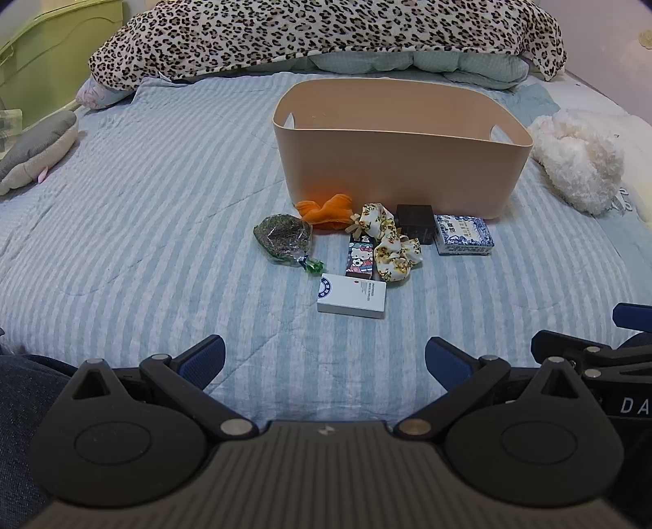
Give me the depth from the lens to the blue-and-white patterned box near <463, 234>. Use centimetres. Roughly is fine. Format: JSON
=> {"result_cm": 31}
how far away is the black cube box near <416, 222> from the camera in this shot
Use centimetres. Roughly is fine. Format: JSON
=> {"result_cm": 31}
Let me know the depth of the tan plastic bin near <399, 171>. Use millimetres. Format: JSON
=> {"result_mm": 294}
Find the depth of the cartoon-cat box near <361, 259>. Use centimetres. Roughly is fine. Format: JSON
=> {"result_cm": 29}
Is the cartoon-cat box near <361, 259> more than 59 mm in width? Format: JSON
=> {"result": false}
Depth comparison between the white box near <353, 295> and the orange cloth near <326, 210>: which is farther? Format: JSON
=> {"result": "orange cloth"}
